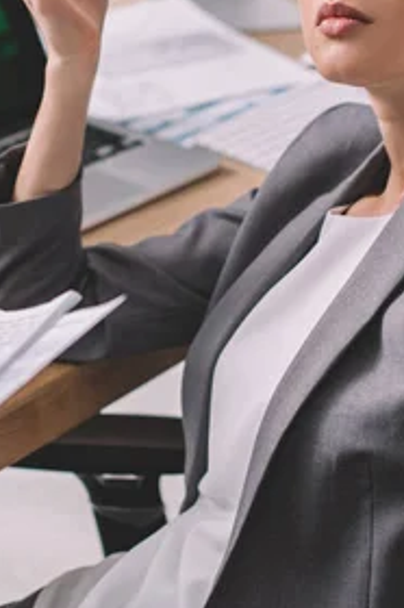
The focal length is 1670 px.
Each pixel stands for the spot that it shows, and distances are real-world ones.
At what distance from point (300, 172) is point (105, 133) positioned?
0.52 metres

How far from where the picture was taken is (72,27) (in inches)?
59.7

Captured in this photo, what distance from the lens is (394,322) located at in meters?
1.17

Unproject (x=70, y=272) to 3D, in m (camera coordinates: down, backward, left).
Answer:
(-0.03, -1.49, 0.12)

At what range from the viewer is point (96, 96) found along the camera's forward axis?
81.2 inches

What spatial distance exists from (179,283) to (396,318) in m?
0.39

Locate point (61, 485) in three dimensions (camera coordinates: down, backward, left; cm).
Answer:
(31, -284, 24)

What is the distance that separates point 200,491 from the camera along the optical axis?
138 cm

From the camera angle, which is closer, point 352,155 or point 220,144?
point 352,155

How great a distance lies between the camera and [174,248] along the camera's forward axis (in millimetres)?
1537

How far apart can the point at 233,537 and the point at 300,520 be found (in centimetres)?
5

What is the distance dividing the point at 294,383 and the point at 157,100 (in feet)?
2.98

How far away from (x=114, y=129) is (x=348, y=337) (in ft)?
2.68

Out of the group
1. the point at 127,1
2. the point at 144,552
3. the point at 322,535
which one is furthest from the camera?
the point at 127,1

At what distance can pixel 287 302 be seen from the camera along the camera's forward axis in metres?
1.36

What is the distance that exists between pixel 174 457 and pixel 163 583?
175mm

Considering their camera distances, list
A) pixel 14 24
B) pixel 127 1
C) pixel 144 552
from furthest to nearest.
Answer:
pixel 127 1
pixel 14 24
pixel 144 552

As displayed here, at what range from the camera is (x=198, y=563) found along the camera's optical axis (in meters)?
1.32

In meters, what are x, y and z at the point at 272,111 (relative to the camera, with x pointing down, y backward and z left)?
(-0.24, -2.05, -0.09)

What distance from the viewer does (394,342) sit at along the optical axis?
1168mm

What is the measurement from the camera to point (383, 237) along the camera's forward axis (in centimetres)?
124

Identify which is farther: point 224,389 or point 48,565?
point 48,565

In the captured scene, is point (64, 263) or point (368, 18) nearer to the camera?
point (368, 18)
